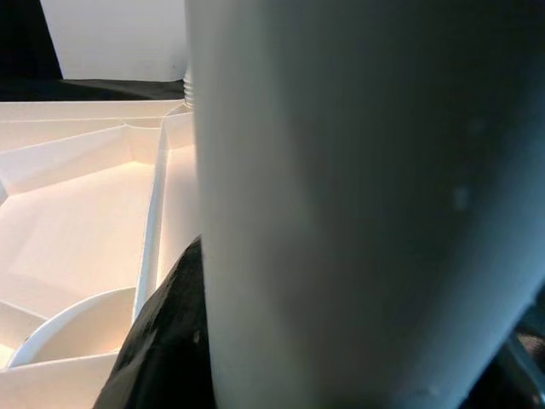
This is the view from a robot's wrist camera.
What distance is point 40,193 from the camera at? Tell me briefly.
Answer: 299 millimetres.
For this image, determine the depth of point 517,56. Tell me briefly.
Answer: 48 millimetres.
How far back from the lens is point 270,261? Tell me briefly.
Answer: Depth: 62 millimetres.
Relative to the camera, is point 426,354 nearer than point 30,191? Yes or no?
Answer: yes
